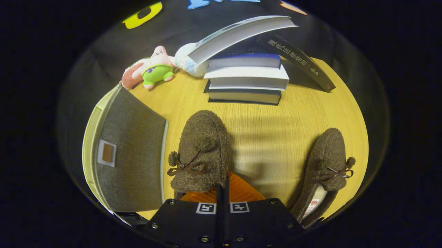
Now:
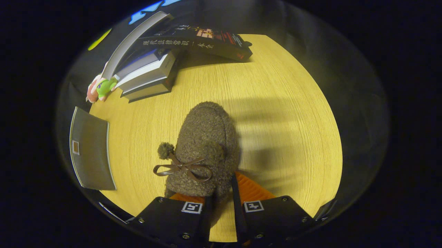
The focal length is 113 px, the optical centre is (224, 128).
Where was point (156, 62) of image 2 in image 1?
[275, 70]
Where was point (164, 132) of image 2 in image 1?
[281, 148]
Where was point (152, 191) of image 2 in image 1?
hidden
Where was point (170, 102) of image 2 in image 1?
[280, 117]
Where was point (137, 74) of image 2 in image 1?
[251, 73]
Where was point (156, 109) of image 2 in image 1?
[265, 121]
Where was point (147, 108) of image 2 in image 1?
[248, 116]
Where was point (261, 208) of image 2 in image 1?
on the gripper
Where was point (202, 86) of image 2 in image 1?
[307, 109]
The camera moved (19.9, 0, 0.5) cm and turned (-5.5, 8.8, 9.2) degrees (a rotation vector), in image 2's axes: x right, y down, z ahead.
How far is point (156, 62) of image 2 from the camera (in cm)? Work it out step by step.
Match in image 1: (275, 70)
Lens distortion: too large to triangulate
Depth ≈ 17.3 cm
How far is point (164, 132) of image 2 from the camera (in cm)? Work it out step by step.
Match in image 1: (281, 148)
Lens distortion: too large to triangulate
Depth ≈ 20.3 cm
